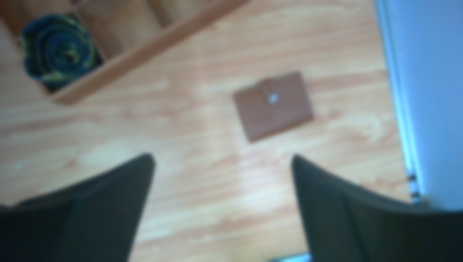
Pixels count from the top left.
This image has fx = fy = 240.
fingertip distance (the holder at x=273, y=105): 8.4in
